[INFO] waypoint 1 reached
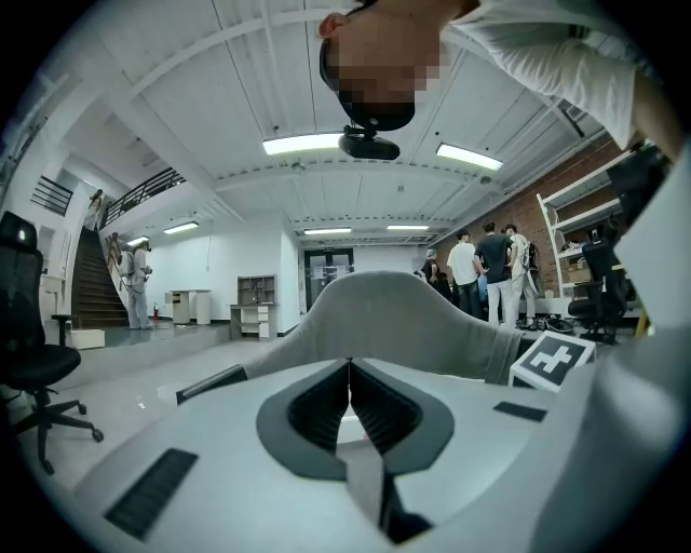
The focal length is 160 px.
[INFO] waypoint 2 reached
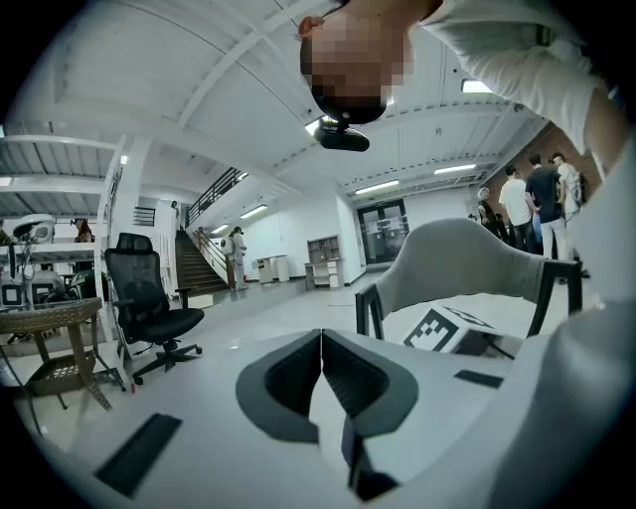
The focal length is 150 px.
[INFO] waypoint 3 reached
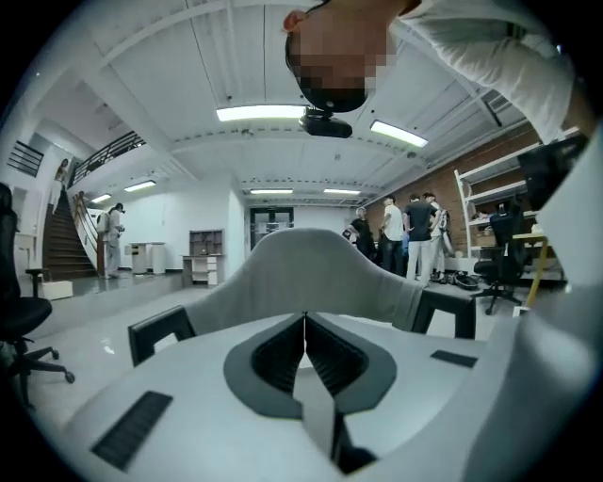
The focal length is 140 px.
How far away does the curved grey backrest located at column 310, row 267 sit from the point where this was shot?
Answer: The depth of the curved grey backrest located at column 310, row 267 is 1.3 feet.
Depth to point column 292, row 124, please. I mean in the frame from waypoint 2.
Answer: From the look of it, point column 292, row 124 is 6.1 feet from the camera.
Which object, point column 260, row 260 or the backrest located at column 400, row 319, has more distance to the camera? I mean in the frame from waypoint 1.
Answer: Of point column 260, row 260 and the backrest located at column 400, row 319, the more distant from the viewpoint is point column 260, row 260.
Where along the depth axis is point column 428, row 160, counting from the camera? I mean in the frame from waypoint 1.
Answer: In camera coordinates, point column 428, row 160 has a depth of 7.2 feet.
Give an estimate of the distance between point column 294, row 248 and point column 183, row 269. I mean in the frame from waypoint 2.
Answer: The Euclidean distance from point column 294, row 248 to point column 183, row 269 measures 10.5 feet.
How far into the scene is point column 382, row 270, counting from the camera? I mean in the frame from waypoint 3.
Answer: The camera is separated from point column 382, row 270 by 1.1 feet.
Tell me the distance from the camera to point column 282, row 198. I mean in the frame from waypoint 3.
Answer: Looking through the camera, point column 282, row 198 is about 14.6 feet away.
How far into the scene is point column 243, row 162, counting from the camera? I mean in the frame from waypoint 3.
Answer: Point column 243, row 162 sits 9.8 feet from the camera.
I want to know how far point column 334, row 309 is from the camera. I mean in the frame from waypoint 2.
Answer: The camera is separated from point column 334, row 309 by 6.9 feet.
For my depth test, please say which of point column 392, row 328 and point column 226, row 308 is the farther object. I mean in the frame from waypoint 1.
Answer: Of point column 392, row 328 and point column 226, row 308, the one sitting further away is point column 226, row 308.
